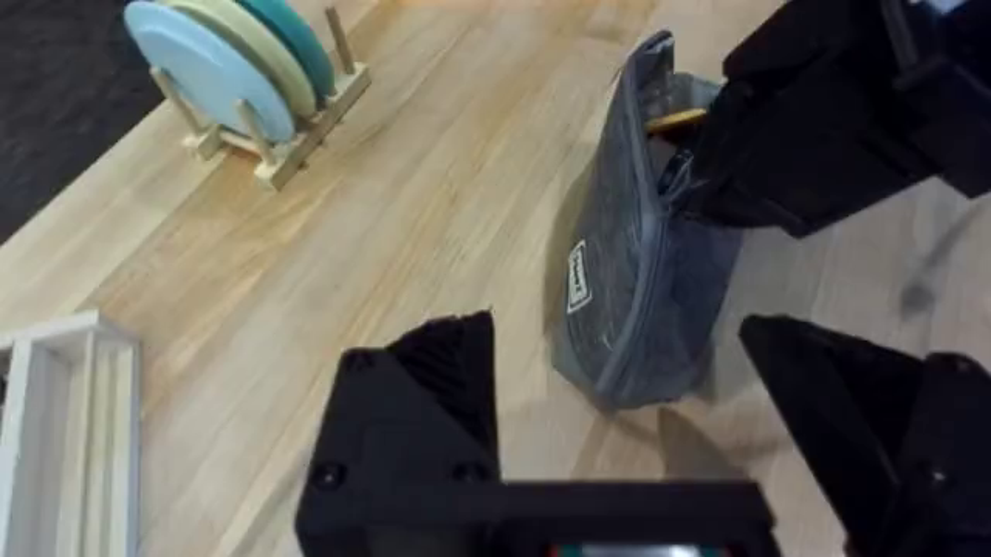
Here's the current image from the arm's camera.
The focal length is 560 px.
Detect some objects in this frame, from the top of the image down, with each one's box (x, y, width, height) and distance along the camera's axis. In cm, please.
1. light blue plate: [124, 0, 170, 142], 33.6 cm
2. light blue plate: [238, 0, 96, 101], 35.4 cm
3. cream plate: [163, 0, 153, 118], 33.2 cm
4. wooden dish rack: [150, 6, 220, 184], 39.4 cm
5. yellow pencil: [644, 108, 64, 27], 37.5 cm
6. white wooden tray: [0, 311, 139, 246], 29.8 cm

